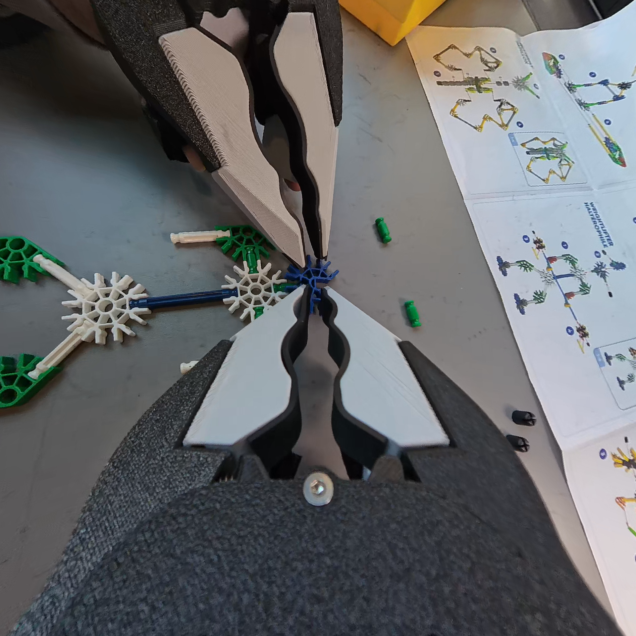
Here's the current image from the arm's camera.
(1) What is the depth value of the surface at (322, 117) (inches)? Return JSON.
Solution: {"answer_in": 5.0}
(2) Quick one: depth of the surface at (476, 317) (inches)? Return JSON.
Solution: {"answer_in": 7.4}
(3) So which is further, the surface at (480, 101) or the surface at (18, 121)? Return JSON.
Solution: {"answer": "surface at (480, 101)"}
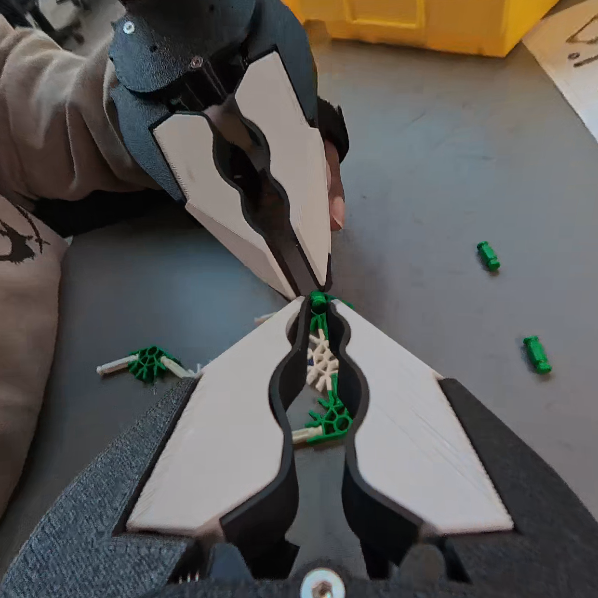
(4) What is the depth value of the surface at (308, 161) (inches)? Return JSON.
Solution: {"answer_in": 6.6}
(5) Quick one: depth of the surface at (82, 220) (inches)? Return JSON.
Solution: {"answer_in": 14.7}
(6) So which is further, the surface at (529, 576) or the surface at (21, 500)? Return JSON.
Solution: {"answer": "surface at (21, 500)"}
